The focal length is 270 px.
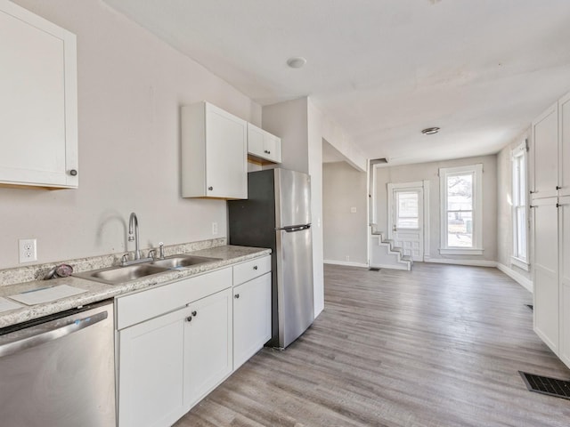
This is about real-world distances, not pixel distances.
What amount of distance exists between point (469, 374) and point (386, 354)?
0.63m

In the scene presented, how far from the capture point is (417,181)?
23.0 ft

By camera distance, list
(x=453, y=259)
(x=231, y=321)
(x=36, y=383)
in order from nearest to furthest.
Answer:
(x=36, y=383) < (x=231, y=321) < (x=453, y=259)

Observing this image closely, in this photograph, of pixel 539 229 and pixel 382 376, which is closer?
pixel 382 376

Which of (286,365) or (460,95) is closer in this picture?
(286,365)

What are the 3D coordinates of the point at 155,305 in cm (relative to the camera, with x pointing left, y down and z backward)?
(71, 50, -146)

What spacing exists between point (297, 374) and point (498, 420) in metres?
1.33

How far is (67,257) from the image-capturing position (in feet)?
5.19

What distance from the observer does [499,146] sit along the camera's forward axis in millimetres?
5473

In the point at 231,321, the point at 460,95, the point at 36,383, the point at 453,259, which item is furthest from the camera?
the point at 453,259

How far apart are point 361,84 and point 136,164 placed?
7.67 feet

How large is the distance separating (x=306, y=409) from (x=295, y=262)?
123cm

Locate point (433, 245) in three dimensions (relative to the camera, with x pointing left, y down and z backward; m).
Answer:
(-3.81, 0.83, -6.87)

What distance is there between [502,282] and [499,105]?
331cm

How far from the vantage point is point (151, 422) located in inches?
56.5

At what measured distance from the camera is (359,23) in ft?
6.34

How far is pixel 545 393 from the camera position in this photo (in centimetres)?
191

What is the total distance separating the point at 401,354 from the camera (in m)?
2.46

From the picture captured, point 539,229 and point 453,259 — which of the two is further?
point 453,259

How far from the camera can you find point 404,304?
378 cm

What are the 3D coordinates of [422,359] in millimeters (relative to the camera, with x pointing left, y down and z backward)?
(-1220, 1299, -2373)

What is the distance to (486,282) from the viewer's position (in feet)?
16.2

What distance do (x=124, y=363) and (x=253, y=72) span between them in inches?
99.5
